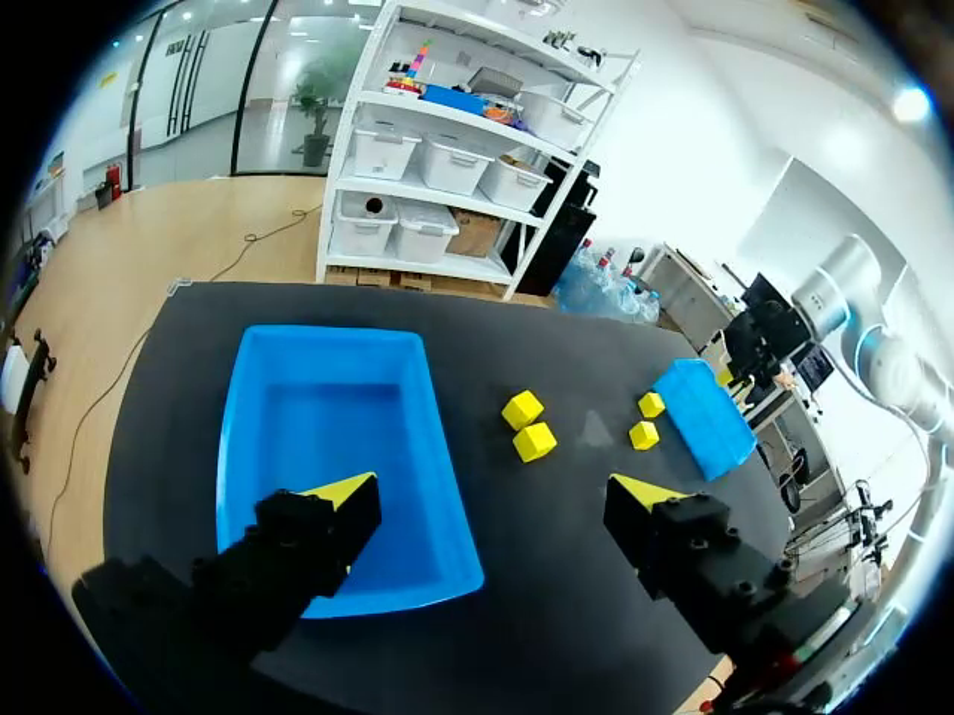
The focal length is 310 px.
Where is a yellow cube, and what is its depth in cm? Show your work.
Position in the image: (534, 440)
Edge pixels: (518, 449), (550, 433)
Span in the image = √((550 - 518)² + (449 - 433)²) = 36 px
Physical span ≈ 3.8 cm
Distance = focal length · physical span / span in the image = 310 · 3.8 / 36 = 32.7 cm
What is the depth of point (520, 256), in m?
1.767
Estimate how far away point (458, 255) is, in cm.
173.0
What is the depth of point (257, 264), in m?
1.243
